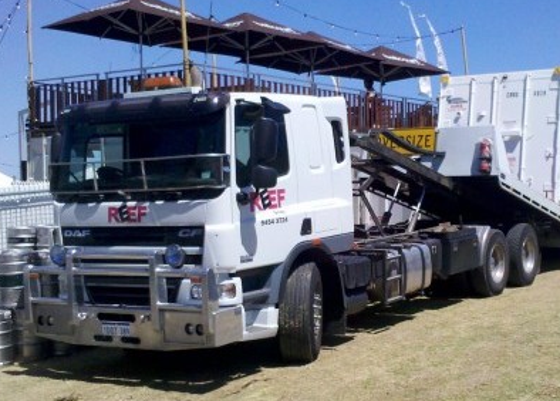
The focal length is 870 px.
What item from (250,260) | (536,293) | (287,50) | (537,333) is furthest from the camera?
(287,50)

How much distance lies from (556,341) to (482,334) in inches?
39.9

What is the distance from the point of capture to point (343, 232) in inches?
403

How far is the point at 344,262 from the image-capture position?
9.96 m

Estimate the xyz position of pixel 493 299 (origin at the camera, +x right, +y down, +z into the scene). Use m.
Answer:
(3.38, 1.56, 13.59)

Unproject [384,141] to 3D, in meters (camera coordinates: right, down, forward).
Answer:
(1.62, -0.92, 13.49)

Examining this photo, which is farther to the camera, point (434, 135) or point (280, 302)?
point (434, 135)

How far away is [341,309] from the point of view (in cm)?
996

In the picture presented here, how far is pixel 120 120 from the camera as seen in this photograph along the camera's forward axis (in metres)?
9.00

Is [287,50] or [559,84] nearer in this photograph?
[559,84]

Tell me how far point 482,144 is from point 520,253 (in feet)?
7.37

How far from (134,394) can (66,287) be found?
1298mm

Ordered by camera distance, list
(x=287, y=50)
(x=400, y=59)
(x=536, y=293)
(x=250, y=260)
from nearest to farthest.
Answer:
(x=250, y=260)
(x=536, y=293)
(x=287, y=50)
(x=400, y=59)

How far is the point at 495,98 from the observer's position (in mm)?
15695

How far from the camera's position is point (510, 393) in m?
7.77

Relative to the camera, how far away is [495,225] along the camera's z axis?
15.5 meters

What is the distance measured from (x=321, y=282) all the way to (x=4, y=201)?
5356mm

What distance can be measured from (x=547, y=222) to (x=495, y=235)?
8.37 feet

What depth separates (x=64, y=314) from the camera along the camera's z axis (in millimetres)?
9030

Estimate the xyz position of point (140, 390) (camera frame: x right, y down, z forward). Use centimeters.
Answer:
(-140, 190, 888)

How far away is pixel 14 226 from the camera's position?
1206cm

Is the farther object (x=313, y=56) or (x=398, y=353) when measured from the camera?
(x=313, y=56)

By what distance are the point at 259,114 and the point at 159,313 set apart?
218cm
